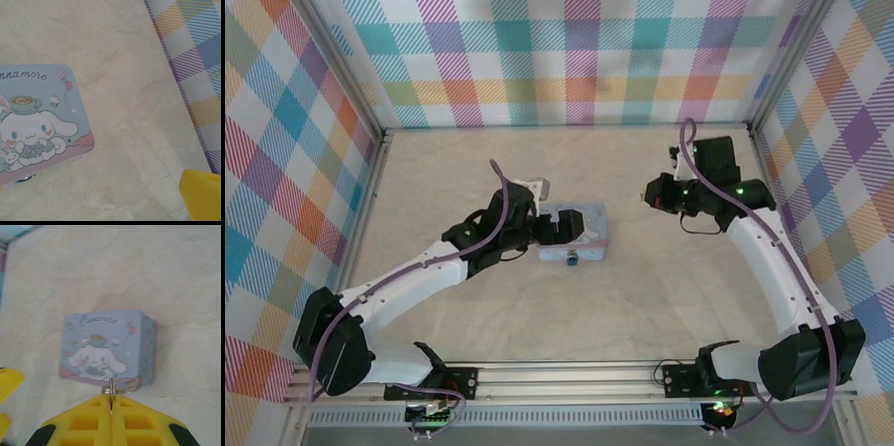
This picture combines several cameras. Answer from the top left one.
Operator: Is the box near [35, 92] left or right of the gripper, and by how much (inches)?
Robot: 2.6 inches to the left
Operator: How much approach distance remains between the fingertips and the box near [35, 92] (inches)?
Robot: 5.6 inches
